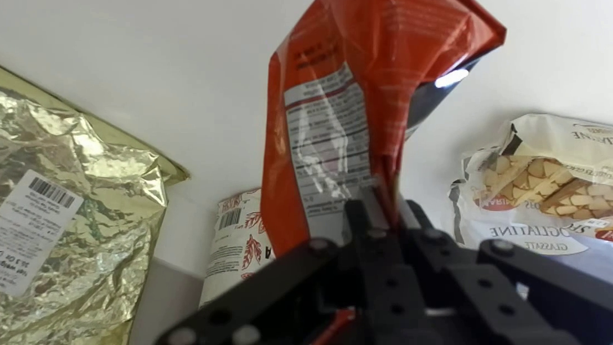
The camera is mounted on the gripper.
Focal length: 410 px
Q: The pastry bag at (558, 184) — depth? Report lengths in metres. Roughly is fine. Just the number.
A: 0.40
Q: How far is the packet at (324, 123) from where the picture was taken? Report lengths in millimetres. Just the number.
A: 164
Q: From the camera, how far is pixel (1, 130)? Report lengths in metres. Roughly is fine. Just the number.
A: 0.39
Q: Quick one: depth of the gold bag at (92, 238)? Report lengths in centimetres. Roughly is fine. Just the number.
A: 43
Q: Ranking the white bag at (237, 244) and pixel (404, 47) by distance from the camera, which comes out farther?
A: white bag at (237, 244)
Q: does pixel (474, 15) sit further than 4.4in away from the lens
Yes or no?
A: yes
